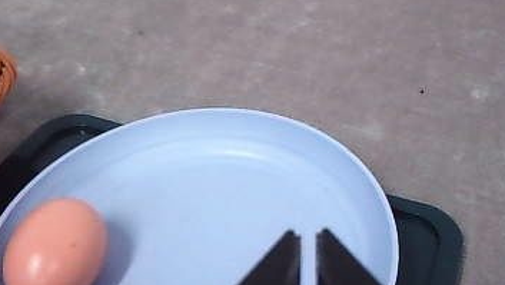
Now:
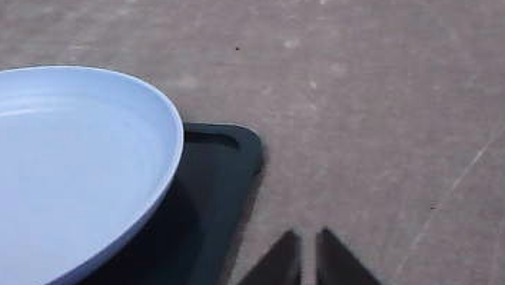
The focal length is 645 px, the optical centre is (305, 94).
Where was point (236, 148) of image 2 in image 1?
[436, 237]
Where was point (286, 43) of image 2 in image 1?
[474, 93]
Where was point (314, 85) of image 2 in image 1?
out of view
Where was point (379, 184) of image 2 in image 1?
out of view
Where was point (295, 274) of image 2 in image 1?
on the gripper
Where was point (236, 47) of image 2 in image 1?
[422, 90]
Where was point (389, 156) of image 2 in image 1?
out of view
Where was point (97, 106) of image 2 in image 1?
[297, 163]
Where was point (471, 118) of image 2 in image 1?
out of view
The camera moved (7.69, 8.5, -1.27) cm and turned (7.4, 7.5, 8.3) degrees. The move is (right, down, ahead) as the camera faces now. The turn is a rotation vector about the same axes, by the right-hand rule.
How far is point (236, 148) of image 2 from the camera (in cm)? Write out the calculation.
In image 1: (436, 237)
Lens distortion: small
Corrected for the turn = (436, 237) rotated by (-7.4, -7.5, -8.3) degrees = (379, 308)
Parallax in y = 308 - 148 = 160 px
Pixels from centre = 308 - 94 = 214 px
Depth = (focal length · move down - pixels from centre · move ahead) / parallax = (645 · 8.5 - 214 · (-1.27)) / 160 = (5482.5 - (-271.78)) / 160 = 5754.28 / 160 = 36.0 cm
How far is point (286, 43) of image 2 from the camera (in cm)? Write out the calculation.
In image 1: (474, 93)
Lens distortion: small
Corrected for the turn = (474, 93) rotated by (-7.4, -7.5, -8.3) degrees = (391, 158)
Parallax in y = 158 - 43 = 115 px
Pixels from centre = 158 - 94 = 64 px
Depth = (focal length · move down - pixels from centre · move ahead) / parallax = (645 · 8.5 - 64 · (-1.27)) / 115 = (5482.5 - (-81.28)) / 115 = 5563.78 / 115 = 48.4 cm
